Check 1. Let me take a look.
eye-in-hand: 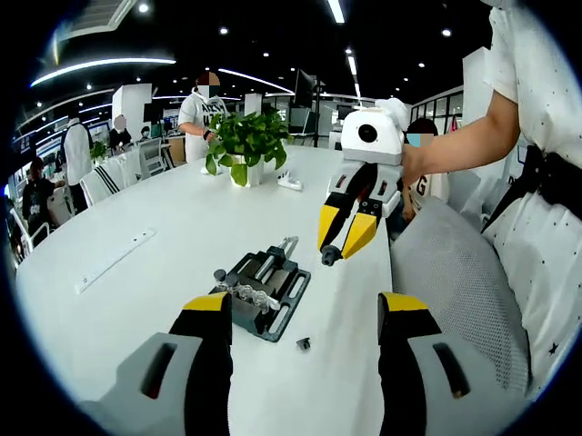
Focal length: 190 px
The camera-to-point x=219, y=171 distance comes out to 89 cm.
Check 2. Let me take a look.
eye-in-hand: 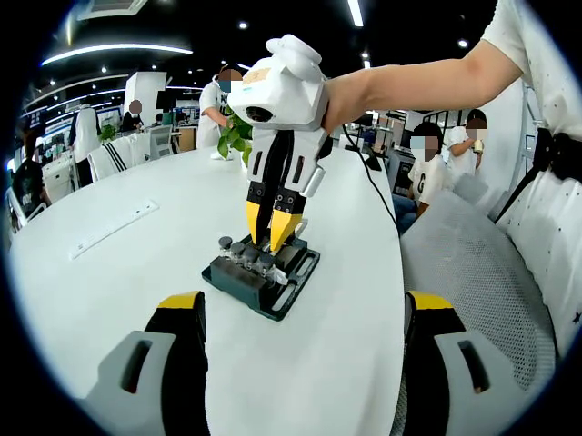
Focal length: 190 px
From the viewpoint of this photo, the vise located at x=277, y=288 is 24 cm away.
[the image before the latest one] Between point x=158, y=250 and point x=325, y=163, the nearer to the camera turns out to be point x=158, y=250.
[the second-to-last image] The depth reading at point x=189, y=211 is 54 cm.
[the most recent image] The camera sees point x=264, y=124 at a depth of 17 cm.
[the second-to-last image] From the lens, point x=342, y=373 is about 18 cm away.
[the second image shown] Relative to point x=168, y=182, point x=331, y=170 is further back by 35 cm.
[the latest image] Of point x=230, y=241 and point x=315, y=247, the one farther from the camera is point x=315, y=247.
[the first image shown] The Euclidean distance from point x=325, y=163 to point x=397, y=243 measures 85 cm.
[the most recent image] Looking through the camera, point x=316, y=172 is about 17 cm away.
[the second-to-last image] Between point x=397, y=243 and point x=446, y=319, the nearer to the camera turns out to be point x=446, y=319.
